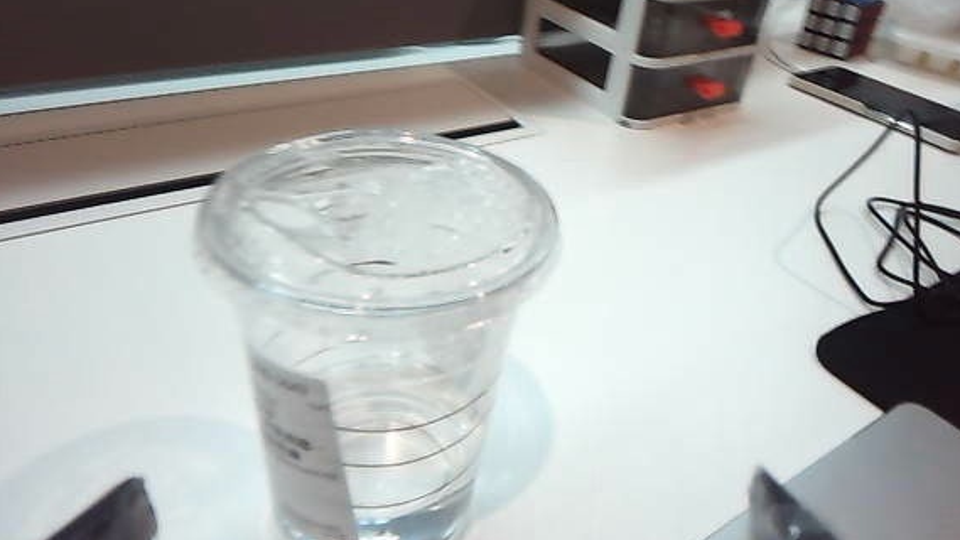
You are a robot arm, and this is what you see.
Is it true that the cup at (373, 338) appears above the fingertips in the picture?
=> Yes.
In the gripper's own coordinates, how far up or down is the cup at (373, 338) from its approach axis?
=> It's 3.8 centimeters down.
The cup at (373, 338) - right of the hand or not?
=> no
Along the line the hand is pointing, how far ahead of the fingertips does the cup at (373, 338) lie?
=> 7.7 centimeters ahead.
